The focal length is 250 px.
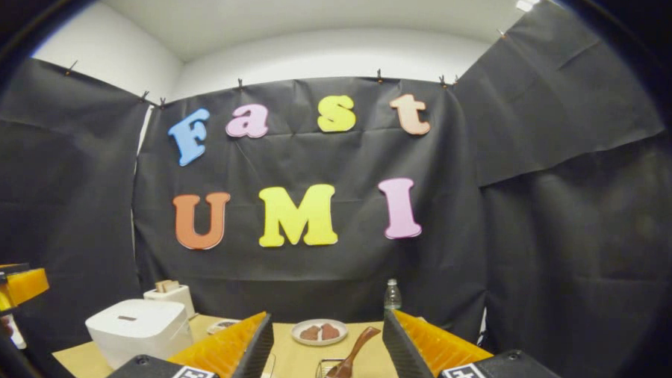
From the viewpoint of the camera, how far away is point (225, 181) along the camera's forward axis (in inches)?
42.21

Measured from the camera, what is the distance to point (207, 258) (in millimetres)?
946

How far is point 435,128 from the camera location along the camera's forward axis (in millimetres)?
1128

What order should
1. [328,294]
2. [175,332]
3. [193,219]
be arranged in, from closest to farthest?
[175,332], [328,294], [193,219]

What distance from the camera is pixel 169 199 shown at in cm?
101.3

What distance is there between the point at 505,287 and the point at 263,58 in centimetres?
249.0

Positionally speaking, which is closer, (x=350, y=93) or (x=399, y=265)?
(x=399, y=265)

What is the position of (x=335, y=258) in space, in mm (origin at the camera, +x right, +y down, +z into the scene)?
(0, 328, 959)

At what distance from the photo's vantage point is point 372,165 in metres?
1.09

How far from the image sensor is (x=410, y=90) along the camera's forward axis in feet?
4.03

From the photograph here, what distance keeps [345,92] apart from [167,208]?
45.76 inches

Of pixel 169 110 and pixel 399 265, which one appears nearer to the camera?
pixel 399 265

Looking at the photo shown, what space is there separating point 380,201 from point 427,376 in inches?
38.76

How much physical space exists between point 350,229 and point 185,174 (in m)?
0.89

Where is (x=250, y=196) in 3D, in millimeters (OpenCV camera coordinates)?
(-394, 30, 1061)

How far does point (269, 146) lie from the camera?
3.687ft

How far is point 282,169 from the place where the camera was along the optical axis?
43.11 inches

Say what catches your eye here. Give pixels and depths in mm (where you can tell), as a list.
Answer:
- wooden spoon (353, 355): 358 mm
- water bottle (393, 296)
